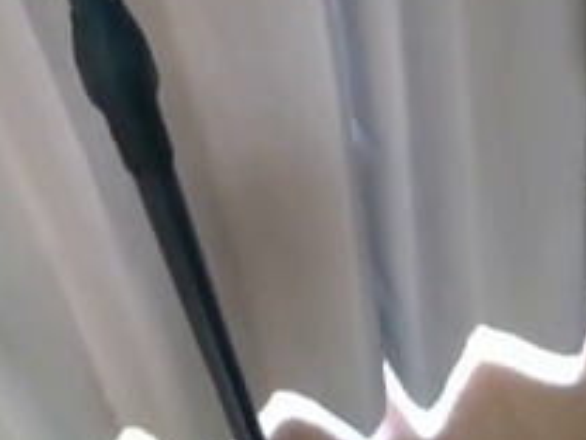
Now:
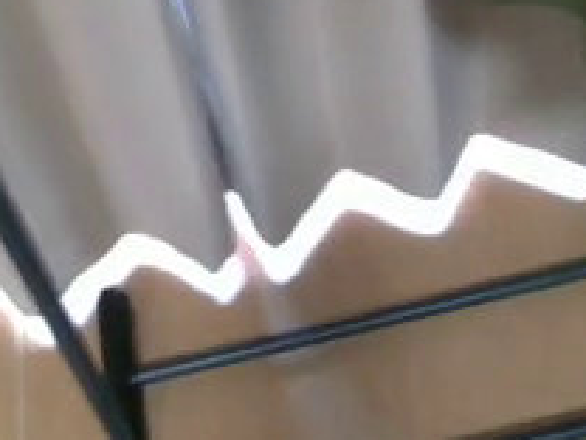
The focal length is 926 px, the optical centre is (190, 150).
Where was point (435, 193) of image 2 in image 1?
[576, 348]
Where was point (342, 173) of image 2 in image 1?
[479, 327]
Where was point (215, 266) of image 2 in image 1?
[370, 429]
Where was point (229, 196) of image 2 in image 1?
[383, 352]
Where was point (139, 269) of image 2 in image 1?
[289, 423]
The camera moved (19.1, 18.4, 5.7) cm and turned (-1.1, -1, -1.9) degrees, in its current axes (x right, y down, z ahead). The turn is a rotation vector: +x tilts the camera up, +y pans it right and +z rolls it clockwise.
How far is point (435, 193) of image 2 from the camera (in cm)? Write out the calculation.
In image 1: (576, 348)
Lens distortion: small
Corrected for the turn = (576, 348) rotated by (1.1, 1, 1.9) degrees = (587, 344)
Shift in x = 587 - 435 = 152 px
Pixels from centre = 587 - 190 = 397 px
Depth = (focal length * move right - pixels from centre * move ahead) / shift = (926 * 19.1 - 397 * 5.7) / 152 = (17686.6 - 2262.9) / 152 = 15423.7 / 152 = 101.5 cm
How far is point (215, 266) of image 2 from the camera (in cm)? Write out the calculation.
In image 1: (370, 429)
Lens distortion: small
Corrected for the turn = (370, 429) rotated by (1.1, 1, 1.9) degrees = (377, 417)
Shift in x = 377 - 215 = 162 px
Pixels from centre = 377 - 190 = 187 px
Depth = (focal length * move right - pixels from centre * move ahead) / shift = (926 * 19.1 - 187 * 5.7) / 162 = (17686.6 - 1065.9) / 162 = 16620.7 / 162 = 102.6 cm
